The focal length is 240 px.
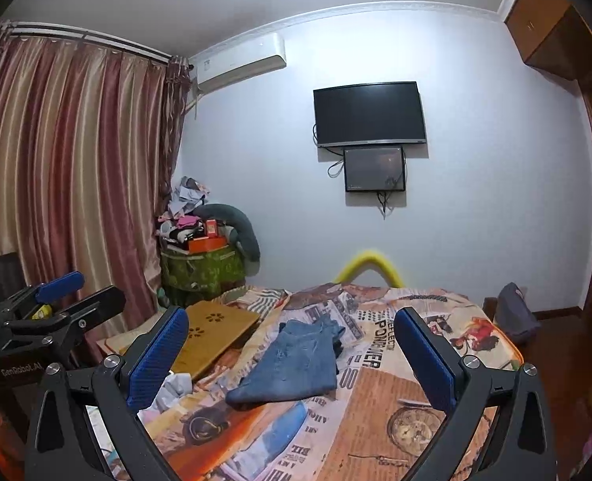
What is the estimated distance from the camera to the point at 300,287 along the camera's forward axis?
190.2 cm

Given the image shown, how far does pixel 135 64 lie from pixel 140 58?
0.343 feet

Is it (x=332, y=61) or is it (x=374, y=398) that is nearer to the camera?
(x=374, y=398)

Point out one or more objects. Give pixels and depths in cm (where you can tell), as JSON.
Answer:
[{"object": "wooden lap board", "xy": [214, 340], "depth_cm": 79.3}, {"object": "dark bag", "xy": [515, 316]}]

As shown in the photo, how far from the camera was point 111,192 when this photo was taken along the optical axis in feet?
4.478

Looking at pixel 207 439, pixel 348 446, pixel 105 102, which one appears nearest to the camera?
pixel 348 446

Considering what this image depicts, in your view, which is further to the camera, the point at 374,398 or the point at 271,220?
the point at 271,220

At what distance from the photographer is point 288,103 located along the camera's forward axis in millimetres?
1668

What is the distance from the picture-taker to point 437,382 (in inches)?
2.82

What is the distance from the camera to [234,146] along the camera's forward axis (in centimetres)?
189.4

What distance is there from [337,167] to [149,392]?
170.3 centimetres

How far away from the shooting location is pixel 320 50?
4.853 ft

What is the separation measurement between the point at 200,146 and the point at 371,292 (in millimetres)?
1934

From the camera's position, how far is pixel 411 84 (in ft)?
4.153

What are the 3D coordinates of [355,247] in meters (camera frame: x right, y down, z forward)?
(0.420, 0.048, 1.695)

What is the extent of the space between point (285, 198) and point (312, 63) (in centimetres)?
111.2

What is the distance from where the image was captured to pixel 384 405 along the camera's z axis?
0.387m

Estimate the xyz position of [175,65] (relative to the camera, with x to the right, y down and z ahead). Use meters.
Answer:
(-1.145, -1.699, 1.699)
